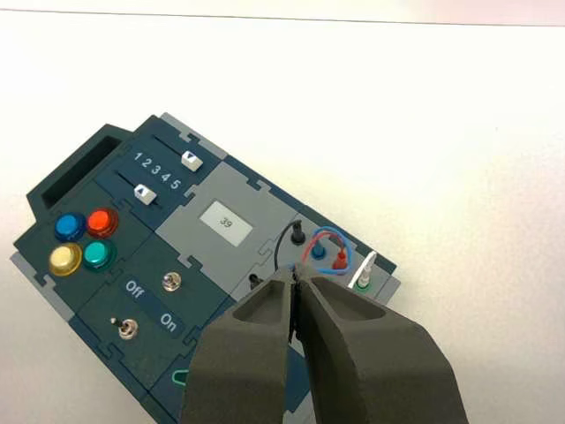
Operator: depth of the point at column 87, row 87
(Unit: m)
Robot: 0.541 metres
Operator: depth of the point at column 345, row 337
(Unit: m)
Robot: 0.079 metres
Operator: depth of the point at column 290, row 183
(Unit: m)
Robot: 0.444 metres
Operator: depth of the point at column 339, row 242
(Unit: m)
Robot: 0.340 metres
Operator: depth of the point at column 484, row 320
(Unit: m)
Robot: 0.365 metres
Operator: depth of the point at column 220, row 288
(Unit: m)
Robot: 0.335 metres
